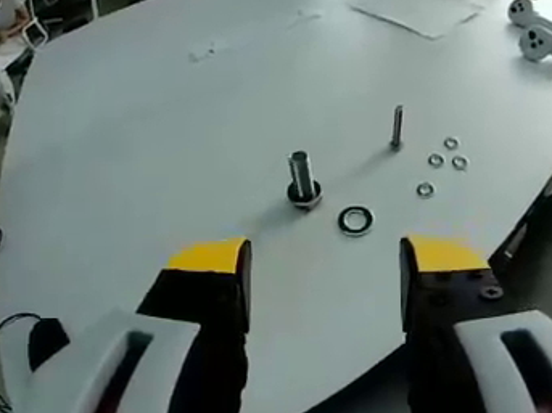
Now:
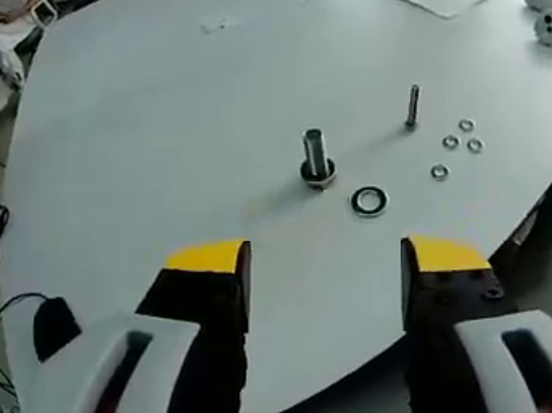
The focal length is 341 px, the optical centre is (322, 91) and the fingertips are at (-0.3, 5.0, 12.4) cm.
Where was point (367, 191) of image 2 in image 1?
[353, 211]
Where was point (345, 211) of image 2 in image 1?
[332, 230]
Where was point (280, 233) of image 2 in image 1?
[271, 253]
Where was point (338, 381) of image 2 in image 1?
[338, 392]
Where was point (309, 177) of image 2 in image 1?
[296, 198]
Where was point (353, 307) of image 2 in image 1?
[344, 323]
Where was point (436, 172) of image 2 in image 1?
[422, 190]
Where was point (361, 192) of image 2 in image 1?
[347, 211]
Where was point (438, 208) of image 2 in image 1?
[424, 225]
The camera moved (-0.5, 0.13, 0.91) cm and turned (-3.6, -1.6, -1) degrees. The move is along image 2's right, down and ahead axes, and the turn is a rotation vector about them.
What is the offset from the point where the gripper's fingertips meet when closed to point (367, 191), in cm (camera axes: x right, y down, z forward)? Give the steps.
In image 1: (353, 211)
Lens distortion: small
Corrected for the turn = (353, 211) rotated by (3.6, 1.6, 1) degrees = (360, 188)
Shift in x = 360 − 367 = -7 px, too small to triangulate
Depth ≈ 33.4 cm
Right of the camera ≈ 4.6 cm
Down from the camera ≈ 10.2 cm
Offset = (right, down, depth) − fingertips = (4.6, 10.2, 33.4) − (-0.3, 5.0, 12.4) = (4.9, 5.2, 21.0) cm
Between the fingers? no
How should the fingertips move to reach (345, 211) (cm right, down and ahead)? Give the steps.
In image 1: (332, 230)
Lens distortion: small
Corrected for the turn = (332, 230) rotated by (3.6, 1.6, 1) degrees = (339, 206)
Shift in x = 339 − 345 = -6 px, too small to triangulate
Depth ≈ 32.0 cm
Right of the camera ≈ 2.3 cm
Down from the camera ≈ 11.8 cm
Offset = (right, down, depth) − fingertips = (2.3, 11.8, 32.0) − (-0.3, 5.0, 12.4) = (2.6, 6.8, 19.6) cm
Between the fingers? no
